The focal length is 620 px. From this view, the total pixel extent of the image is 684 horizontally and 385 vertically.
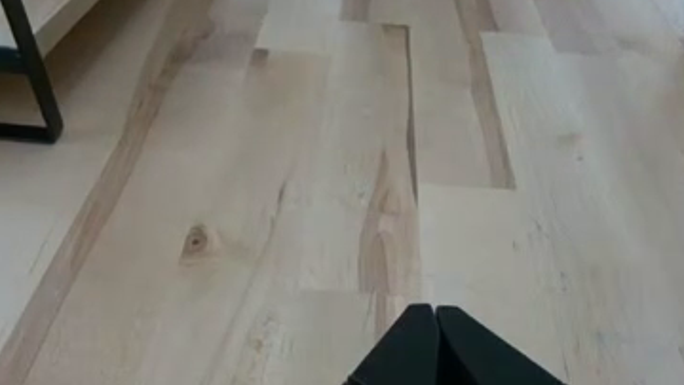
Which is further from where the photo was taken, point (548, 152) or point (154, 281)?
point (548, 152)

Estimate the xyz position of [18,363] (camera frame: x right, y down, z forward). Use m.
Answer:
(-0.098, 0.052, 0.189)

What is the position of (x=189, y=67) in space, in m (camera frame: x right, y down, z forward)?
(-0.080, -0.065, 0.332)

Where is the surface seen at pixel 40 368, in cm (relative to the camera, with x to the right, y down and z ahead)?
(-9.1, 5.3, 18.8)

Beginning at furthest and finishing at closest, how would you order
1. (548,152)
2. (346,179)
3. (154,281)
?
(548,152), (346,179), (154,281)

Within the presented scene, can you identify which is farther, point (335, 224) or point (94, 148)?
point (94, 148)

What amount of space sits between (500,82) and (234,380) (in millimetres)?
224

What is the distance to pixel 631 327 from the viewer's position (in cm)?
20.8

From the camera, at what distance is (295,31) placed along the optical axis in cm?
36.9

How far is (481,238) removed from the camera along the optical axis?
0.787 feet

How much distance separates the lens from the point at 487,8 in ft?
1.34

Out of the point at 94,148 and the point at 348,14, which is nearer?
the point at 94,148

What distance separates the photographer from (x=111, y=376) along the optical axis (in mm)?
187

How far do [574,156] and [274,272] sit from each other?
155 millimetres

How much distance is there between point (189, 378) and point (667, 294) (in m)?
0.17

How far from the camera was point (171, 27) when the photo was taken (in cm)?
36.6

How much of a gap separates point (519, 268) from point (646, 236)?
62 mm

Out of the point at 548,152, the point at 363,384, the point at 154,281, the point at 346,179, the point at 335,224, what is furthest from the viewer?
the point at 548,152

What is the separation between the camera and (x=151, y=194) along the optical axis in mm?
252

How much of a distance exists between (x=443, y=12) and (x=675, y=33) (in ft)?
0.51

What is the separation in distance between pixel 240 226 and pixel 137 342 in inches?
2.38

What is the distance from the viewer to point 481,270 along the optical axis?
0.744 ft

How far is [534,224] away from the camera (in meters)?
0.25
